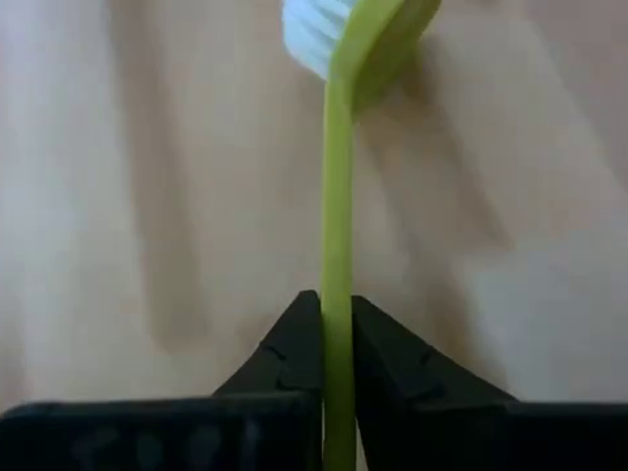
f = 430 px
Question: Distance, the point at (612,194) to the yellow-green dish brush near (335,196) (inches)?
Answer: 3

Question: Camera-to-yellow-green dish brush near (335,196) range (inches)?
Answer: 4

Question: So how far away from us is the point at (106,54) in this picture (inches)?
Answer: 6

Question: Give me the depth of the point at (618,33). (in inches)
Answer: 4

Question: Given 2 in, is the point at (612,194) nearer the camera than that? (Y/N)
Answer: N

Question: From this vantage point, how far off is the point at (11,401) (inches)?
Answer: 5

Question: Estimate depth: the point at (530,28). (in inches)
Answer: 5

Question: Estimate how far from the lens the point at (246,300) is. (in inches)
Answer: 4

